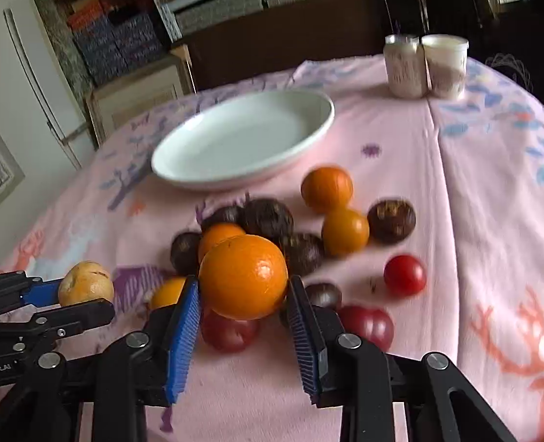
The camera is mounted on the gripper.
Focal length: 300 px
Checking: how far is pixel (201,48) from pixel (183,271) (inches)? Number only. 47.2
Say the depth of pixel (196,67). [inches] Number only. 46.2
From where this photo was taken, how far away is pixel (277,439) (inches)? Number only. 5.5
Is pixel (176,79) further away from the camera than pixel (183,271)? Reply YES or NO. YES.
